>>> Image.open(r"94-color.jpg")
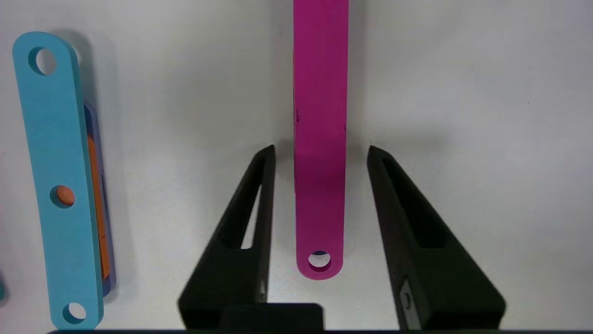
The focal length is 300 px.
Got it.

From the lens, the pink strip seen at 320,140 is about 11.5 centimetres away.
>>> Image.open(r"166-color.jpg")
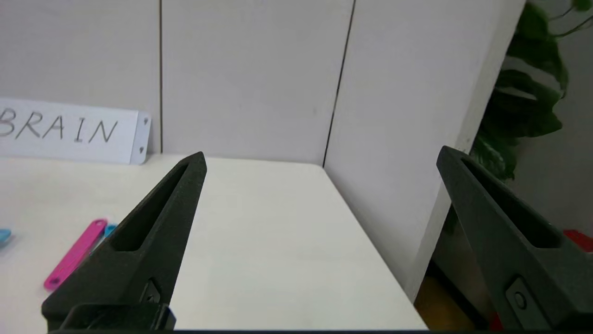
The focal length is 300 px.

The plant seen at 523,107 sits 73.0 centimetres from the camera.
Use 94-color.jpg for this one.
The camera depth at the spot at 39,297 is 13.4 centimetres.
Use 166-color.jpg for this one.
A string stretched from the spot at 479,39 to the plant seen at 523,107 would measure 50.0 centimetres.
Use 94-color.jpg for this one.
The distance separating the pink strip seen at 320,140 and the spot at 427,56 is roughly 5.3 centimetres.
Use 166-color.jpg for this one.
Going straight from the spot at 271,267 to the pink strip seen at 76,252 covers 23.7 centimetres.
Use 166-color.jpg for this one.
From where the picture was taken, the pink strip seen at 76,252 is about 36.3 centimetres away.
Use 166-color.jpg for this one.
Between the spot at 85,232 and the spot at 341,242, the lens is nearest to the spot at 85,232.
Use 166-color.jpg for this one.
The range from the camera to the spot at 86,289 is 6.7 centimetres.
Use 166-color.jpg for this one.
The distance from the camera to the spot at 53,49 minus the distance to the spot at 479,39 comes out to 22.7 centimetres.
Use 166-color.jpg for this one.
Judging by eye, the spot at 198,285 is 35.3 centimetres from the camera.
